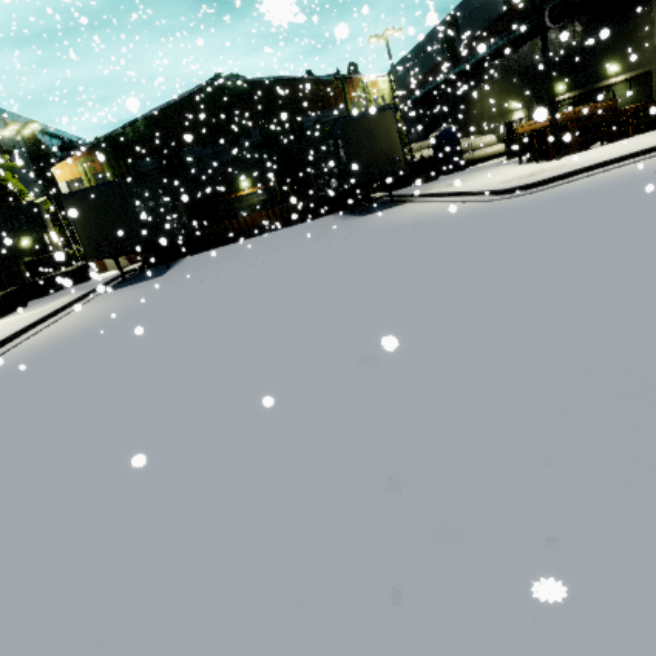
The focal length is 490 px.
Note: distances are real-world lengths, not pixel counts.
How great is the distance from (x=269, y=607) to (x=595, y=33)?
102 ft

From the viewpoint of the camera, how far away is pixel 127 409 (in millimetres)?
6245

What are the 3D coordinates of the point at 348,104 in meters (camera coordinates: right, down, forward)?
(1.51, -15.94, 35.94)

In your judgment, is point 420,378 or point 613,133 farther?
point 613,133

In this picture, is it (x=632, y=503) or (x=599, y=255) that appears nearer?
(x=632, y=503)

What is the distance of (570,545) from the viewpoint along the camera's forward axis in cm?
236

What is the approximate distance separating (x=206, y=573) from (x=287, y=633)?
2.59 ft

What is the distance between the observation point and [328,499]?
130 inches

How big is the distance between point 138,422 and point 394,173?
69.7 ft

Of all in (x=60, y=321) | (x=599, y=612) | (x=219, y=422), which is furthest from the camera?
(x=60, y=321)

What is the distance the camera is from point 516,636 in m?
2.01

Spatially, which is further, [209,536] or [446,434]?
[446,434]

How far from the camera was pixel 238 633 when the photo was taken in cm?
246

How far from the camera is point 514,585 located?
2.24 metres

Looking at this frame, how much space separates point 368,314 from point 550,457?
14.6 ft

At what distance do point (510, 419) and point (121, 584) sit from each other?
283 cm

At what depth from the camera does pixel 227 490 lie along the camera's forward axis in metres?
3.77

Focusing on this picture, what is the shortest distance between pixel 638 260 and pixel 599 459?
170 inches

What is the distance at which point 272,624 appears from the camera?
2.45 metres

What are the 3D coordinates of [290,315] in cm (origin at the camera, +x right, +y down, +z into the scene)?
(-62, -20, 857)

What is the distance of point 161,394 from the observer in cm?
645

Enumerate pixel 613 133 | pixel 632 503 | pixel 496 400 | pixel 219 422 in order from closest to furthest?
pixel 632 503 → pixel 496 400 → pixel 219 422 → pixel 613 133

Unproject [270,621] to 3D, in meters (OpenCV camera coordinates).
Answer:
(-0.29, 1.49, 2.47)
